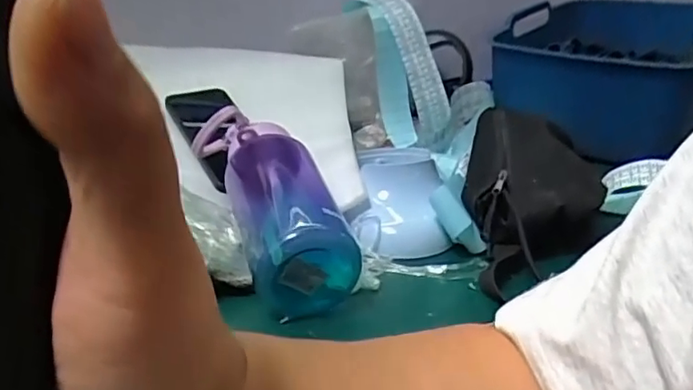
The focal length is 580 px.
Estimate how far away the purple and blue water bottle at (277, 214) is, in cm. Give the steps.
Edges: (226, 106), (327, 309)
True size ~ 20.1 cm
Size in the image = sqrt((327 - 226)**2 + (309 - 106)**2) = 227 px
Distance = focal length * true size / size in the image = 580 * 20.1 / 227 = 51.4 cm
